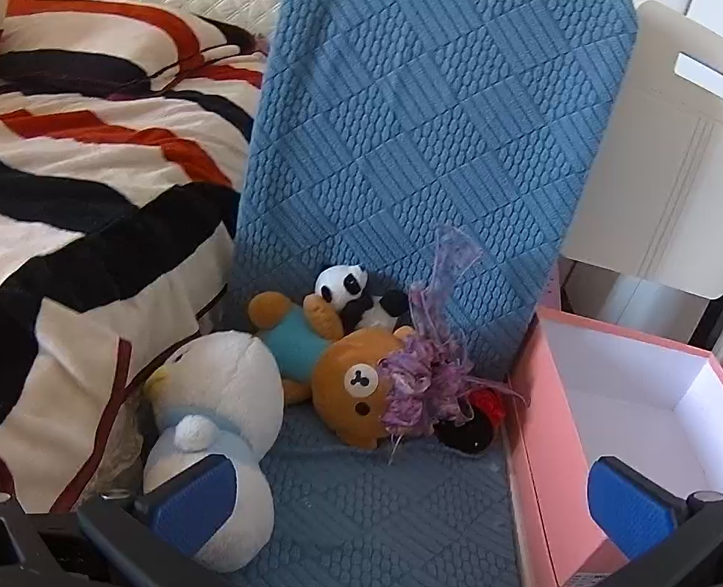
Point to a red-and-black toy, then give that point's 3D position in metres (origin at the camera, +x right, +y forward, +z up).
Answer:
(477, 423), at (0.129, 0.592, -0.144)

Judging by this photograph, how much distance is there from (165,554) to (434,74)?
21.41 inches

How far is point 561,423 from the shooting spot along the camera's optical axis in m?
0.51

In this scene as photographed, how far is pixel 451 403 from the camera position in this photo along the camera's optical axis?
1.809 feet

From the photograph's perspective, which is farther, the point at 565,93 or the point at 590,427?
the point at 590,427

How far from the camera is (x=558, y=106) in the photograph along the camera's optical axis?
1.738ft

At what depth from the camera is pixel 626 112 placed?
59.8 centimetres

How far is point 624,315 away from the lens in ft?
3.54

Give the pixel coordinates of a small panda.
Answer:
(352, 298)

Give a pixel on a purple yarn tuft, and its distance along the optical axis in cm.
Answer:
(422, 379), 52.8 cm

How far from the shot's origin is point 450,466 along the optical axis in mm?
578

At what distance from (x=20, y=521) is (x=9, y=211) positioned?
522 millimetres

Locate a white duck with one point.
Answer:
(216, 430)

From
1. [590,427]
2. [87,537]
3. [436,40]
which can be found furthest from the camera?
[590,427]

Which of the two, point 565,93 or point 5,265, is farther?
point 565,93

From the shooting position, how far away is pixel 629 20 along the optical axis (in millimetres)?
467

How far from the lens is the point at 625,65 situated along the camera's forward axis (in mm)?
490

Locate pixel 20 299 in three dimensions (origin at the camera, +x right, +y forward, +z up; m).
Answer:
(-0.262, 0.363, 0.000)

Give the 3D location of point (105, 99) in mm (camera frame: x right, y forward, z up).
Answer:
(-408, 763, 307)

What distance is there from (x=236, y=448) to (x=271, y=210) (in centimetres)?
28.7

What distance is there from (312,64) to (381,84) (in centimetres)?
7.5

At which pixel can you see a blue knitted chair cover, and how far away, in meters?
(385, 533), 0.491 meters
